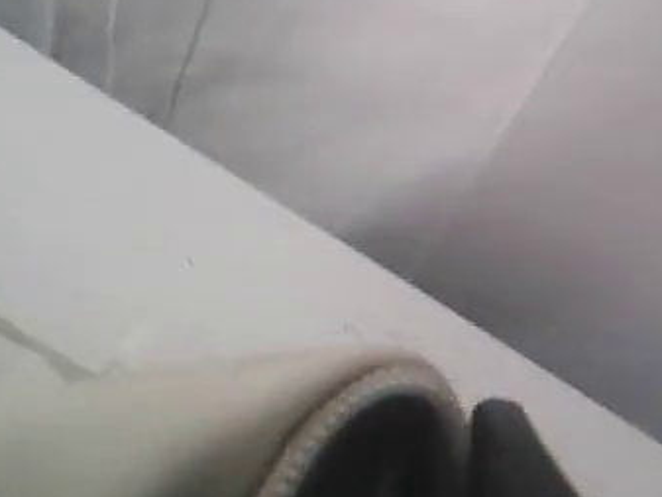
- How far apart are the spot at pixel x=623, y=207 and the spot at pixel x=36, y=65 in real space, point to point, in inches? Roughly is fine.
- 11 inches
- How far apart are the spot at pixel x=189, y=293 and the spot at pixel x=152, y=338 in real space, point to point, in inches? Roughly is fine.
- 1 inch
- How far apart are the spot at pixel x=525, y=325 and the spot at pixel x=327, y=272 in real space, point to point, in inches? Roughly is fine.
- 6 inches
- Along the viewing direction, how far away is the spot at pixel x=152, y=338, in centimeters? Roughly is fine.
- 40 centimeters
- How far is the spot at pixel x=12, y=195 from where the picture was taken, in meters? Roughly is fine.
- 0.42 meters
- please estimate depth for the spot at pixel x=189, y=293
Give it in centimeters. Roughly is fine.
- 42 centimeters
